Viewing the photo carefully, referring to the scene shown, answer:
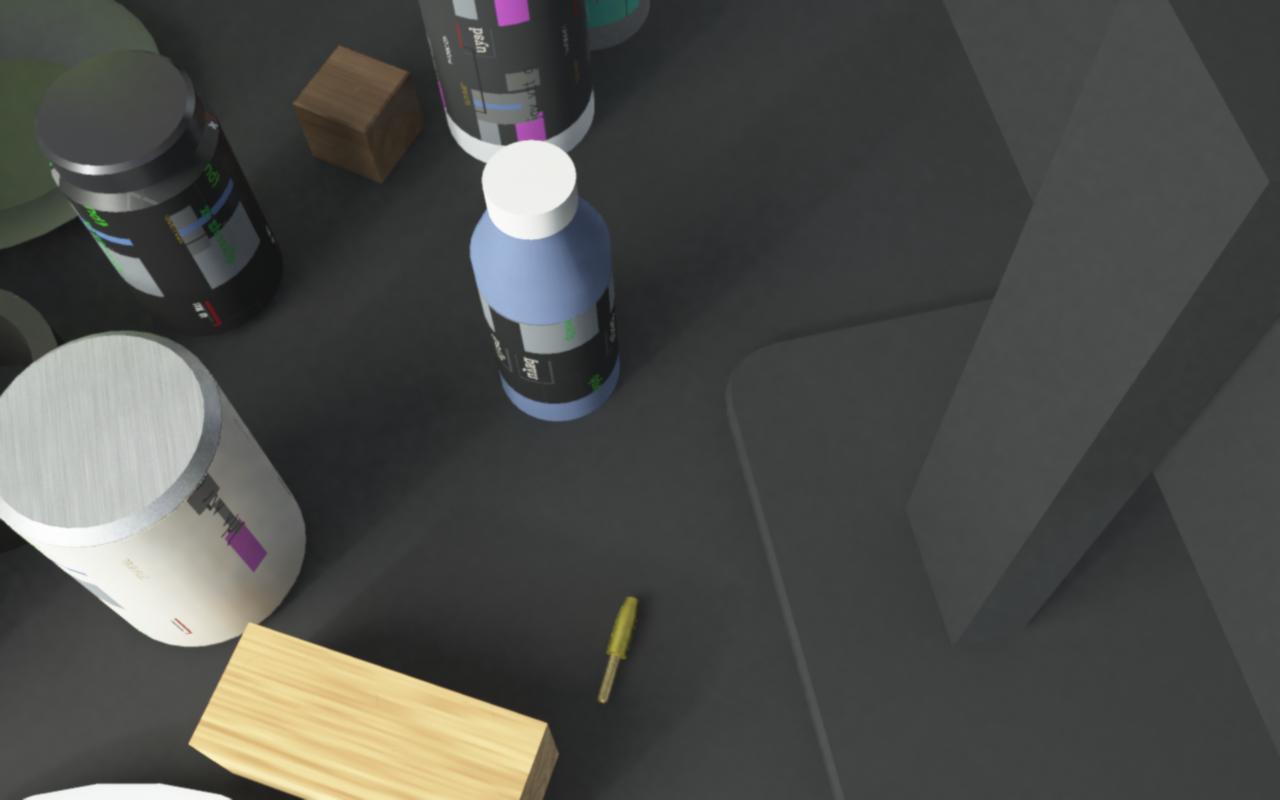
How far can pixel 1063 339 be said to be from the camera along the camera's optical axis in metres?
0.305

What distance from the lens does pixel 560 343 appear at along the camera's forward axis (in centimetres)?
45.4

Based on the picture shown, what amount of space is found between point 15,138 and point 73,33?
2.35 inches

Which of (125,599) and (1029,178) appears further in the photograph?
(125,599)

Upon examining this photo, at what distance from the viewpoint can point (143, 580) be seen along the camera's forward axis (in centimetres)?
40.2

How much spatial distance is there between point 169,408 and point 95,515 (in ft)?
0.127

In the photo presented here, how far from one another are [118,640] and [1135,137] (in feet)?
1.283

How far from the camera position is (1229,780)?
1.403ft

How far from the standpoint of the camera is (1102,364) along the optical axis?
11.31 inches

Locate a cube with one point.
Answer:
(359, 113)

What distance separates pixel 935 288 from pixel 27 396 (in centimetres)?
34.7

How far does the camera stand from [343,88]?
0.543m

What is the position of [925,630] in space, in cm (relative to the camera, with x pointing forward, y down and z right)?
(45.4, 8.3, 10.2)

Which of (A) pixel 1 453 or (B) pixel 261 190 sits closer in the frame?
(A) pixel 1 453

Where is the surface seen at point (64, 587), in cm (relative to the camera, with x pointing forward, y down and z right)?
(48.0, 7.1, -21.8)

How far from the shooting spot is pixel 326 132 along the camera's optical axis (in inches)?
21.56

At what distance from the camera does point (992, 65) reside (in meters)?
0.380

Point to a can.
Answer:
(148, 488)

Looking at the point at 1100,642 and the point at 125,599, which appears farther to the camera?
the point at 1100,642
